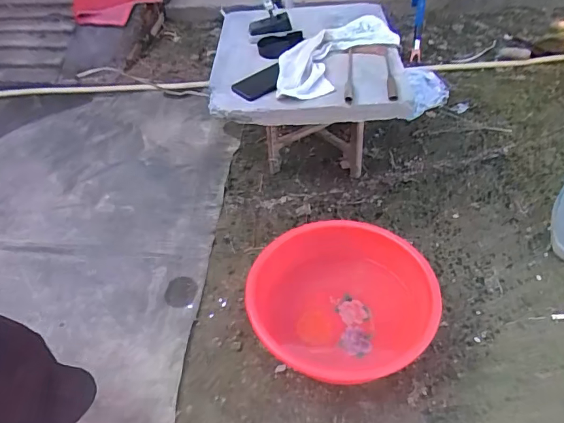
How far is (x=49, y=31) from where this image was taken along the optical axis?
2109mm

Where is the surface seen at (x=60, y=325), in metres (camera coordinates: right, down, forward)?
(-0.490, 0.253, 1.015)

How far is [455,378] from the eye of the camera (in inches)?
35.19

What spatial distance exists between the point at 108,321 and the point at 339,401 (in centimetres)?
52.5

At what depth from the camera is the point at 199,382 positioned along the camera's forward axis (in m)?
0.92

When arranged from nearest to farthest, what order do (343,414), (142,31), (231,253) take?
(343,414) < (231,253) < (142,31)

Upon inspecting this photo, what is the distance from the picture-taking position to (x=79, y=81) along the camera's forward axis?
178.4 cm

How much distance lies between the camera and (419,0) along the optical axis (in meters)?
1.54

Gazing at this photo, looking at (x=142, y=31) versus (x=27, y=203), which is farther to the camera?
(x=142, y=31)

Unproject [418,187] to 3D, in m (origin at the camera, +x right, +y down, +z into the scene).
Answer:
(0.371, -0.064, 1.254)

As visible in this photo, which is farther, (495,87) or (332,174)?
(495,87)

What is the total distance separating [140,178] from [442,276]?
2.902 ft

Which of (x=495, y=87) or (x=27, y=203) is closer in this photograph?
(x=27, y=203)

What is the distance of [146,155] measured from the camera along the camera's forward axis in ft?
4.69

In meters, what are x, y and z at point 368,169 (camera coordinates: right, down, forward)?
(0.244, -0.119, 1.308)

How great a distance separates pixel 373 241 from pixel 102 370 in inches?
24.83

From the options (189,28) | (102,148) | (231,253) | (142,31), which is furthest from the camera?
(189,28)

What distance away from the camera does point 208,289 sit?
1.10 meters

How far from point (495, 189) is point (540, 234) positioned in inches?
6.66

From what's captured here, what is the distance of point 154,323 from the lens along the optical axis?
3.384 feet

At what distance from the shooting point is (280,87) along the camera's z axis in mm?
994

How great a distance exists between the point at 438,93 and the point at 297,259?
2.748 feet

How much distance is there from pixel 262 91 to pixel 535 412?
81.8cm
